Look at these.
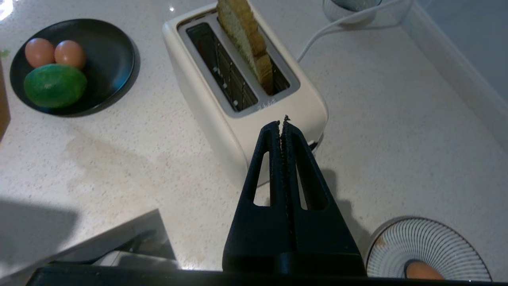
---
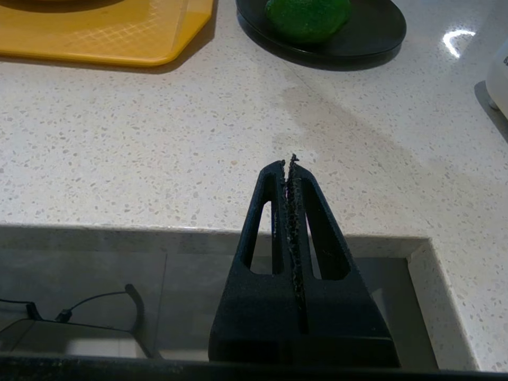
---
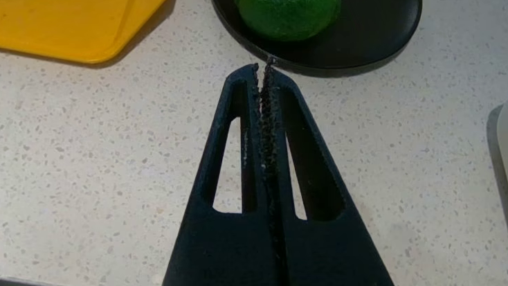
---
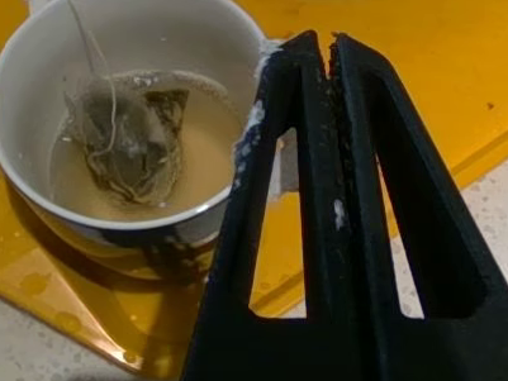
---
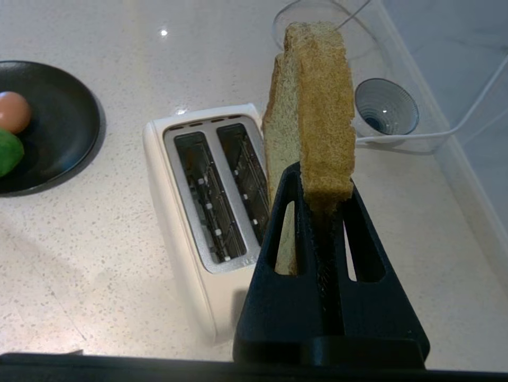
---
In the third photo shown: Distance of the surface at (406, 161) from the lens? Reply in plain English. The surface at (406, 161) sits about 369 millimeters away.
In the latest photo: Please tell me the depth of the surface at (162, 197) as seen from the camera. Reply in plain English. Depth: 311 millimeters.
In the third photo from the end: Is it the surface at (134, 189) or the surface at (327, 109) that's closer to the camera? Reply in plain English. Closer: the surface at (134, 189)
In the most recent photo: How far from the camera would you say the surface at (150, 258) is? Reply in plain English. It's about 440 millimeters away.
